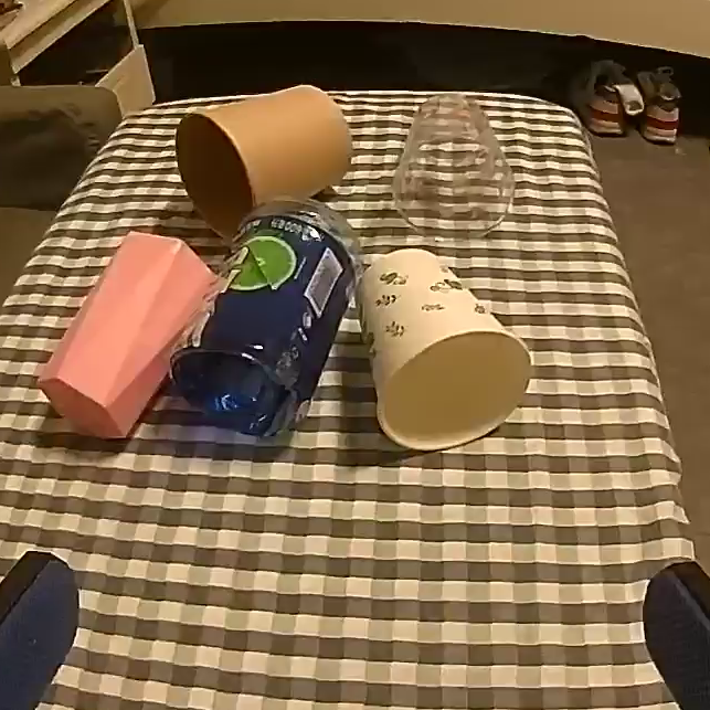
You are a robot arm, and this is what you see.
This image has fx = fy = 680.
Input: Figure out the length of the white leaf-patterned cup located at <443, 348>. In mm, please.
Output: 95 mm
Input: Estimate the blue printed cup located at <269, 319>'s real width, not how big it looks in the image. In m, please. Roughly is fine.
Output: 0.06 m
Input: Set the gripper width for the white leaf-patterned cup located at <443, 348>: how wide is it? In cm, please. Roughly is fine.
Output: 6 cm
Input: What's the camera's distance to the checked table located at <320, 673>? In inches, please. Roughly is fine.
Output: 10 in
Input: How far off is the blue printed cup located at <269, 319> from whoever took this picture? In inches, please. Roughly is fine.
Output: 12 in
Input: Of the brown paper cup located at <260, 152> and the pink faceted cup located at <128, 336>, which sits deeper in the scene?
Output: the brown paper cup
